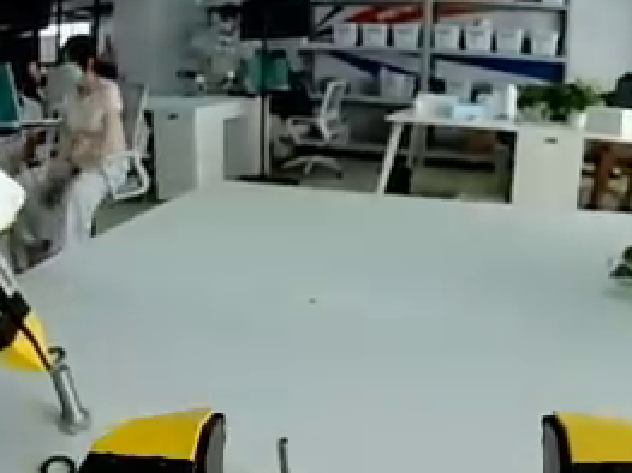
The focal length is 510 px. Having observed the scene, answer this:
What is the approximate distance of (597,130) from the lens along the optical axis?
2778mm

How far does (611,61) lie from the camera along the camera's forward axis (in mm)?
4377

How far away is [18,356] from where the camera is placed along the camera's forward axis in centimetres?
35.0

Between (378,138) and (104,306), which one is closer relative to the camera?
(104,306)

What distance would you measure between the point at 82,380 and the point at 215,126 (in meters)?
3.628

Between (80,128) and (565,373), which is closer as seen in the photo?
(565,373)

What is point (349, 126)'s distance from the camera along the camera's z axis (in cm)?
557.9

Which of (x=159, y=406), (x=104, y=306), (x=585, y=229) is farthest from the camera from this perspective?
(x=585, y=229)

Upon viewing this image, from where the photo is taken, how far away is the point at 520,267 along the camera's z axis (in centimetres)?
77.9

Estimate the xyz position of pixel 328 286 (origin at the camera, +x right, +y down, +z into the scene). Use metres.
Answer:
(0.017, 0.073, 0.731)

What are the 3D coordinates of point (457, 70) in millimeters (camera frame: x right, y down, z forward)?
(1518, -1787, 5138)

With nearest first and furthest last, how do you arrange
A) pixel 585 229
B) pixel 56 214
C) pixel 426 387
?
1. pixel 426 387
2. pixel 585 229
3. pixel 56 214

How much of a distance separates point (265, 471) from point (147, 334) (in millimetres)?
272

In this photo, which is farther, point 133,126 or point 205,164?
point 205,164

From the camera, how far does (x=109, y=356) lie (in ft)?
1.777

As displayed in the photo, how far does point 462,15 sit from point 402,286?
515.4cm

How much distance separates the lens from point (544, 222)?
1003 mm

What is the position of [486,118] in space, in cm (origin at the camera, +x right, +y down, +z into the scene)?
(108.2, -74.6, 305.0)

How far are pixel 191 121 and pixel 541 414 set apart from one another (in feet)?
11.812

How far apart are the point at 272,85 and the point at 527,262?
3.811 meters

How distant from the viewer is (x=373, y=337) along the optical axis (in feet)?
1.963

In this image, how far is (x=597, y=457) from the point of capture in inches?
3.09

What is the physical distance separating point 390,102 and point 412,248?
4865 mm
